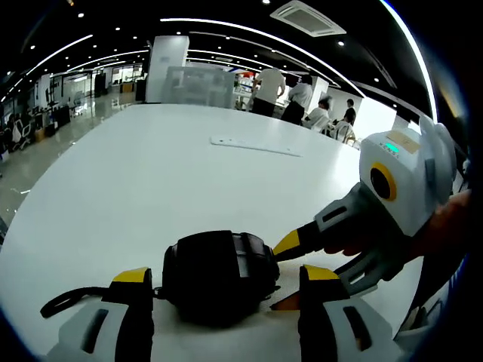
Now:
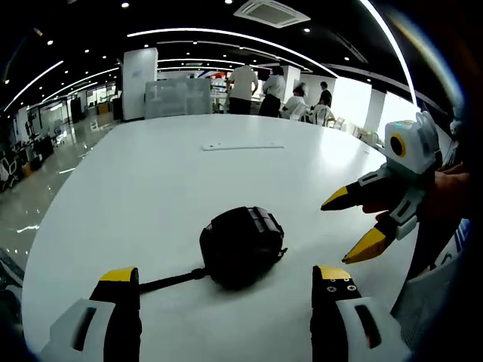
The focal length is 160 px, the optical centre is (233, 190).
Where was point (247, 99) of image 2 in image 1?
[271, 103]
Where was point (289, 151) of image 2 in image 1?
[303, 162]
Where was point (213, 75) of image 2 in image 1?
[241, 73]
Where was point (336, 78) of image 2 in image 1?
[362, 97]
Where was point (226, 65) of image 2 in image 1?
[255, 65]
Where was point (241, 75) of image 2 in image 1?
[268, 77]
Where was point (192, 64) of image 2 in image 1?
[222, 59]
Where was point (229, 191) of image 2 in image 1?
[227, 193]
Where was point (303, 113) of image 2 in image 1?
[324, 126]
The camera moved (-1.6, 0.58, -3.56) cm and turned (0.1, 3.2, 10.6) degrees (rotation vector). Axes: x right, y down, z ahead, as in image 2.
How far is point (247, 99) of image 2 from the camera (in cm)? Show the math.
Same point in image 1: (271, 103)
Lens distortion: too large to triangulate
Estimated depth ≈ 241.6 cm
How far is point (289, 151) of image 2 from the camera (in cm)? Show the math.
Same point in image 1: (303, 162)
Lens distortion: too large to triangulate
Estimated depth ≈ 49.9 cm
